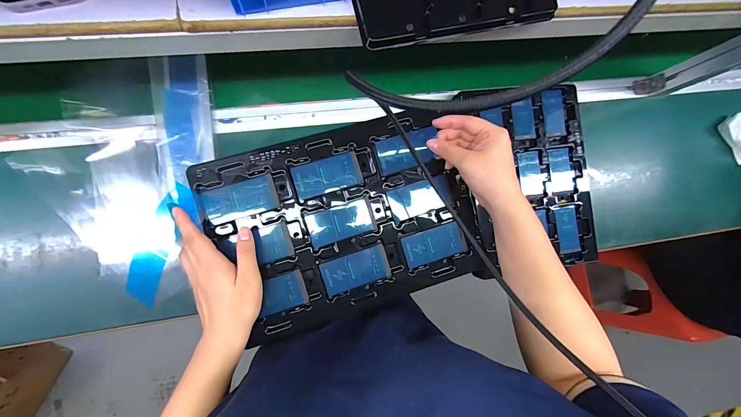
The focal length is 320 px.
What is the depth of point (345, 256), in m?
0.386
